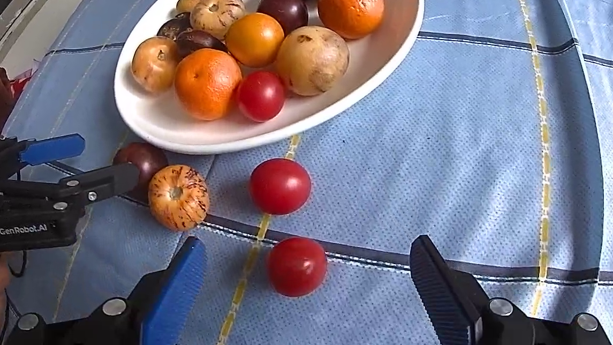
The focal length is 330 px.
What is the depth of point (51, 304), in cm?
19.7
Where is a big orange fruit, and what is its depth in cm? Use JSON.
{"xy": [255, 37], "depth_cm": 19.8}
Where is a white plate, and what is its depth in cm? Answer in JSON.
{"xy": [157, 119], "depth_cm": 22.6}
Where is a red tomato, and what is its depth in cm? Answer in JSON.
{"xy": [297, 264], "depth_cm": 14.6}
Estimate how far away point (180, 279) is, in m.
0.092
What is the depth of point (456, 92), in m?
0.197
